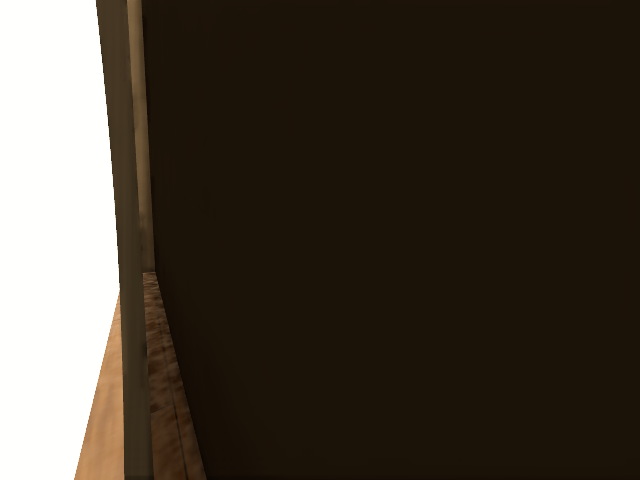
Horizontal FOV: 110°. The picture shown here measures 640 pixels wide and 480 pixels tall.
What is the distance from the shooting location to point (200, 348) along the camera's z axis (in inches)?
16.84

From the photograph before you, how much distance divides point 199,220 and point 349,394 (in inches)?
14.30

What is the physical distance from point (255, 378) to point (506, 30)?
266 mm

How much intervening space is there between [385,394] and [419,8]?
147 mm

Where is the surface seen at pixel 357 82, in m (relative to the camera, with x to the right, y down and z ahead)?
(0.017, -0.070, 0.101)

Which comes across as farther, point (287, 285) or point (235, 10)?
point (235, 10)

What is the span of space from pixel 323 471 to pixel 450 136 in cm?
18.6

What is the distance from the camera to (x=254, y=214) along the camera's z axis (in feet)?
0.65

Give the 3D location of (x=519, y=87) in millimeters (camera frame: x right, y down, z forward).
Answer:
(52, -40, 59)

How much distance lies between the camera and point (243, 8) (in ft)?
0.65

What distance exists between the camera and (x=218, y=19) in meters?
0.25

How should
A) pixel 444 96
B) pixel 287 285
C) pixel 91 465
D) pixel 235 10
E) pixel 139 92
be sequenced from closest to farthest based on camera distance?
pixel 444 96 → pixel 287 285 → pixel 235 10 → pixel 91 465 → pixel 139 92

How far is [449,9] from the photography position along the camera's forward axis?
0.232ft

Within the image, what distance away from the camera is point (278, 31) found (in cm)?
15.2

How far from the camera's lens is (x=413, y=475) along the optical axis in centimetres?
8.8

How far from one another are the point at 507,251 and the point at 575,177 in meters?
0.02

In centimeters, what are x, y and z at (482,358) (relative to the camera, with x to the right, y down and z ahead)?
(4.9, 3.6, 6.8)

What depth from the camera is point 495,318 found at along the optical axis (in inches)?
2.56

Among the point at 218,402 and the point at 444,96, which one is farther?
the point at 218,402

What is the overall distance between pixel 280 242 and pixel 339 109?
0.09 metres

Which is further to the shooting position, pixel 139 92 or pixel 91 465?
pixel 139 92

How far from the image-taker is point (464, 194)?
70 millimetres

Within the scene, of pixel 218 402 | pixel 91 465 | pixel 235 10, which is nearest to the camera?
pixel 235 10
